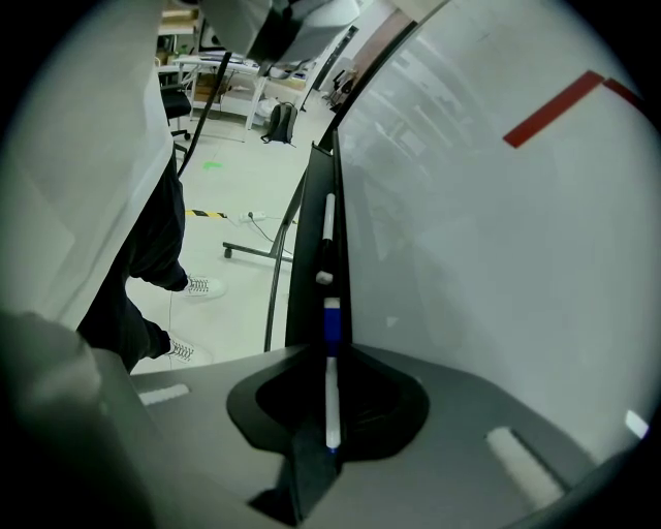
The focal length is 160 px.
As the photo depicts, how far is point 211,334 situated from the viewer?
706mm

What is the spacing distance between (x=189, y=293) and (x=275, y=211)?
2.627 feet

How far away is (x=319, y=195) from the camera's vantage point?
175mm

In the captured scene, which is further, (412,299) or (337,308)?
(337,308)

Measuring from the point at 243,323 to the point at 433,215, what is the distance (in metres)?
1.000

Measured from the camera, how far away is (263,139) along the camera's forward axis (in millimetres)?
1356

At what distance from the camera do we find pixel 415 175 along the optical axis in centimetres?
9.0

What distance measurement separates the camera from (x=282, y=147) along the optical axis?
1.425 metres

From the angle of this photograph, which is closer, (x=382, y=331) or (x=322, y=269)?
(x=382, y=331)

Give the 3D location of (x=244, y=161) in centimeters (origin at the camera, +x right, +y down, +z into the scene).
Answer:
(-79.9, -92.8, 116.1)

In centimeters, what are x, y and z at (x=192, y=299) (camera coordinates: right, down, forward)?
(-80.8, 20.7, 71.4)

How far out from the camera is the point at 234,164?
1110 mm

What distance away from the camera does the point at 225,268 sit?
2.785 ft

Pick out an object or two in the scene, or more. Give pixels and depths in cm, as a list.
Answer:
- blue cap [333,321]: 12.0 cm
- whiteboard marker [331,384]: 10.5 cm
- tray [307,271]: 13.0 cm

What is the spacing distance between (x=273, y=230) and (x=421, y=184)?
1.105 meters

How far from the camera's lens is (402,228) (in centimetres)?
9.3

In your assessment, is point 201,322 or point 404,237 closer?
point 404,237

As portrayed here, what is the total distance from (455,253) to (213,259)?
1.100m
